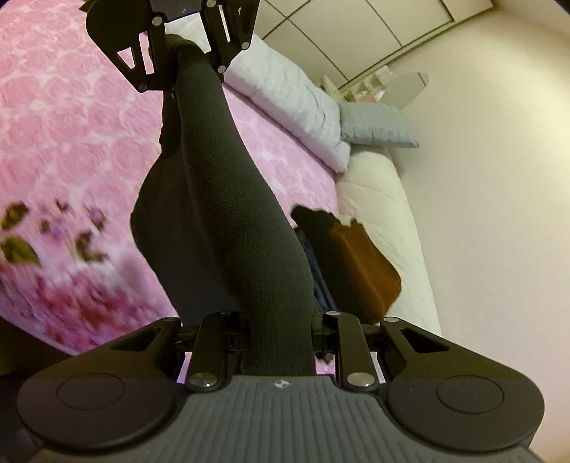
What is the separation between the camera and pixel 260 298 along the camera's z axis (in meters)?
0.09

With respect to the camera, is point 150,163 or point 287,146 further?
point 287,146

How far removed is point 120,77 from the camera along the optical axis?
54.2 centimetres

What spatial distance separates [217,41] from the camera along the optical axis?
106 mm

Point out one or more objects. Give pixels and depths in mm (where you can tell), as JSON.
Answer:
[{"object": "garment", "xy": [232, 199]}, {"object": "striped bolster", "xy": [285, 93], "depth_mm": 999}, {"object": "grey pillow", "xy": [374, 124], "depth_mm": 1135}, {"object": "round mirror", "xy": [406, 83]}]

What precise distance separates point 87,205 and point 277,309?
463 millimetres

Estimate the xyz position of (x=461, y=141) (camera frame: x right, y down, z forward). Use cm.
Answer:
(89.2, -51.8, 108.3)

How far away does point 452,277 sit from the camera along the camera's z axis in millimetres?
860

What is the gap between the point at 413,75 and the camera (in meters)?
1.62

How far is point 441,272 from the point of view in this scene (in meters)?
0.90

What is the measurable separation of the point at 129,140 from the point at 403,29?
2.45 m

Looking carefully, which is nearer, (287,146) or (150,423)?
(150,423)

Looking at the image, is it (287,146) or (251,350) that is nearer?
(251,350)

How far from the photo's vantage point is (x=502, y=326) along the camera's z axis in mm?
643

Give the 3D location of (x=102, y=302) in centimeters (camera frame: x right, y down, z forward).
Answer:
(-28.5, 9.1, 34.5)

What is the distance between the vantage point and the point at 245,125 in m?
0.92

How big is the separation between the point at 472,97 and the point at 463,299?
120.7cm

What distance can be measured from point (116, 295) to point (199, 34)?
3.117ft
